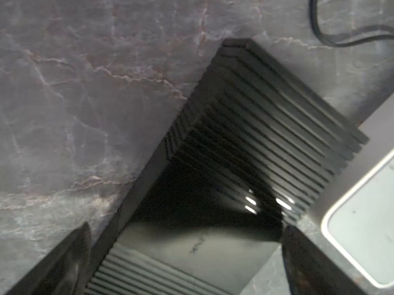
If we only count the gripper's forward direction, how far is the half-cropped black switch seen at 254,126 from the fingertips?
0.014m along the approach axis.
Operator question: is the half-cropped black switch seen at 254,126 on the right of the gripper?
Yes
